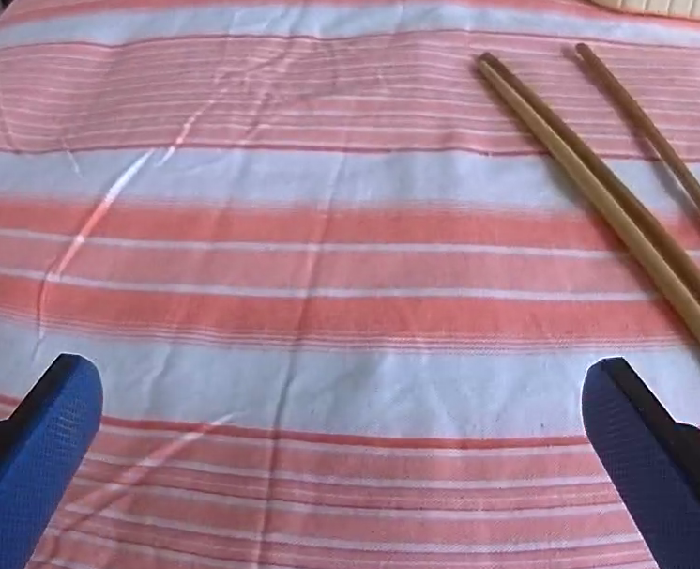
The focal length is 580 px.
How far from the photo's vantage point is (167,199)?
0.20 metres

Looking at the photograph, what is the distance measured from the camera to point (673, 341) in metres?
0.16

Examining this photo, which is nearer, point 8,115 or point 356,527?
point 356,527

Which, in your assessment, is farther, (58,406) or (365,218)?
(365,218)

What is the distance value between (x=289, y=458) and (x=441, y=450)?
0.04 metres

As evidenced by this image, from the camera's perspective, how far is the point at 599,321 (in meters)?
0.16

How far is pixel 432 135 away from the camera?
213 millimetres

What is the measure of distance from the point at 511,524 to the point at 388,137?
143 millimetres

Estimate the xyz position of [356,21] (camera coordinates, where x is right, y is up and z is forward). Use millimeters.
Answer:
(3, 127, 261)

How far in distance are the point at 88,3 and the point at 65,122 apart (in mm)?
117

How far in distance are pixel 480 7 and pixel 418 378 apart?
0.663 feet

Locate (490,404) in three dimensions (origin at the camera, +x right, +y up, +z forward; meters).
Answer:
(0.037, -0.033, 0.151)

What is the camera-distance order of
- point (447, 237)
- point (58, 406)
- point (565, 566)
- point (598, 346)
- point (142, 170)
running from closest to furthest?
point (58, 406) < point (565, 566) < point (598, 346) < point (447, 237) < point (142, 170)

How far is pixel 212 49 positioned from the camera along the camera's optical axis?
0.25 m

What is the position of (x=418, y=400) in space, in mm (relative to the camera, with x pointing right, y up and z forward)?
(18, -31, 154)

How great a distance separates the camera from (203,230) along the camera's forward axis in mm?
190

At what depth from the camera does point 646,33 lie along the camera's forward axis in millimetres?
251

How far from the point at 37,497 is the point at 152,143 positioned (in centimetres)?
16.4

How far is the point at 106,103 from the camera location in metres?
0.23

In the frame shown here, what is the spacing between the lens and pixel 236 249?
18.5 centimetres

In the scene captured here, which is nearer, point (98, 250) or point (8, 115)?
point (98, 250)

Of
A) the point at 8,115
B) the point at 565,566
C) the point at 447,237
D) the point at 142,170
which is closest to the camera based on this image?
the point at 565,566

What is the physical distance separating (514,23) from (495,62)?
0.04 m
